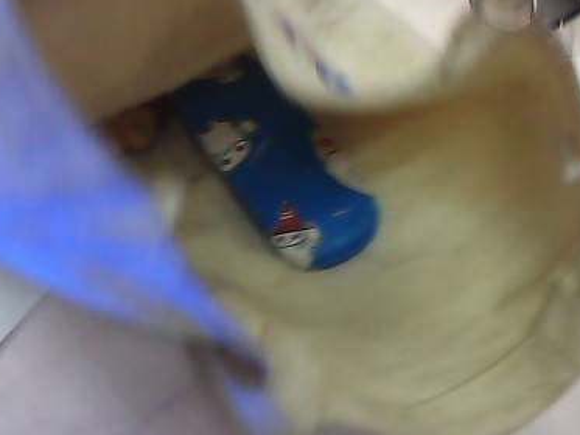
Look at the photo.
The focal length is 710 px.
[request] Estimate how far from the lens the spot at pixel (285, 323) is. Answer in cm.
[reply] 33.8
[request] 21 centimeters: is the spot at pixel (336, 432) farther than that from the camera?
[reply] yes
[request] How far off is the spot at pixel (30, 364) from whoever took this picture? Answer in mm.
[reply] 347
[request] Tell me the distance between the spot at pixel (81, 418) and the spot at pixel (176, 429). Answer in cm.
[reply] 4.3
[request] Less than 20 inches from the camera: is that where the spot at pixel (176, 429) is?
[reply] yes
